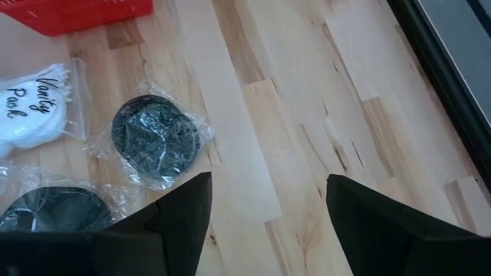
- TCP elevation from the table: 15.0 cm
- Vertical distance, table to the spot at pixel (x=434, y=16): 1.7 cm
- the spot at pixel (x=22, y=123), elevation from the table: 2.8 cm
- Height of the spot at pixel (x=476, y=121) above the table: 1.7 cm
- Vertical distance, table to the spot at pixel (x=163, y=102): 0.0 cm
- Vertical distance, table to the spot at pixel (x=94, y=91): 0.0 cm
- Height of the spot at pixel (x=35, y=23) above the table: 2.8 cm
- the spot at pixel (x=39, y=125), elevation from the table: 2.6 cm
